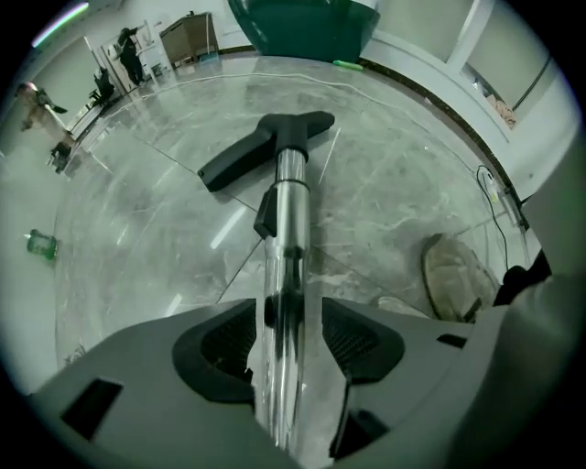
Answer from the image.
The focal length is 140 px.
Input: Where in the image do you see a black floor nozzle, and how far from the camera (in centimetres)?
Output: <271, 143>, 18.0cm
Input: Where in the image do you see the chrome wand, and how far from the camera (in centimetres)?
Output: <291, 201>, 12.9cm
Input: The surface at <282, 346> vs the surface at <191, 162>: is the first one nearer the camera?
Output: yes
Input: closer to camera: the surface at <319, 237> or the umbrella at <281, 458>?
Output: not found
Input: For this photo, is the surface at <243, 134> or the surface at <187, 294> closer to the camera?
Output: the surface at <187, 294>
